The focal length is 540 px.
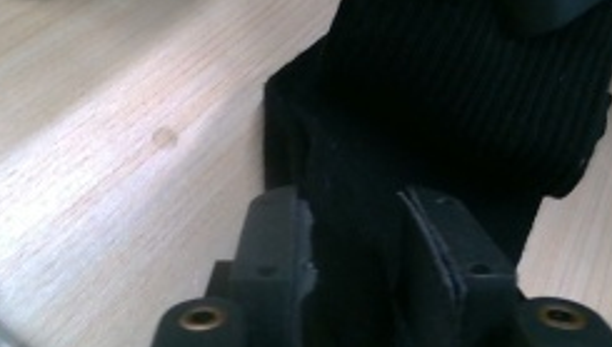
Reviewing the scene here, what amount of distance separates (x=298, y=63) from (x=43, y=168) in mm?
75

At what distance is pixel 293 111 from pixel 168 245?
4.8 cm

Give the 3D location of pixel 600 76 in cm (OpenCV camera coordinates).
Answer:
(6.6, -2.2, 12.3)

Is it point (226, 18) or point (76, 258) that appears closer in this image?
point (76, 258)

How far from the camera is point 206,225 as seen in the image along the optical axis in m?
0.128

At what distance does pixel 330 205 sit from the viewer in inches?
4.57

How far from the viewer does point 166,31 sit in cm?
14.7

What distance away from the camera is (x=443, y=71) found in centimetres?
12.7

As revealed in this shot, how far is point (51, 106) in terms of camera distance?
12.4 cm

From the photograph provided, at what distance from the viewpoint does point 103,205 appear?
0.391 ft

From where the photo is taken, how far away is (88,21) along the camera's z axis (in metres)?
0.137

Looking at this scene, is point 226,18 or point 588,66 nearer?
point 588,66

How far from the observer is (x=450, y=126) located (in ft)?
0.433

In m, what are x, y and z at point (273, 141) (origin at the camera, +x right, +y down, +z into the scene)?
(-0.009, -0.008, 0.142)

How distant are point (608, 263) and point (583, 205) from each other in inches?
0.87

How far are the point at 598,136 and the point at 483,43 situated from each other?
0.035 meters

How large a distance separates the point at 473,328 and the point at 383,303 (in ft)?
0.135

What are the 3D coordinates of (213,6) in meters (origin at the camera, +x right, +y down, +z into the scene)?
(-0.027, -0.048, 0.158)

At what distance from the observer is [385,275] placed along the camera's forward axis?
104 millimetres

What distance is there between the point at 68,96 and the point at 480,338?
4.15 inches

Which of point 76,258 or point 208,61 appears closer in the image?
point 76,258

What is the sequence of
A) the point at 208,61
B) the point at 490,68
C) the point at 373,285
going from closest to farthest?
the point at 373,285 < the point at 490,68 < the point at 208,61

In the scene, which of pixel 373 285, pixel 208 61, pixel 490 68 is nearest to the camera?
pixel 373 285
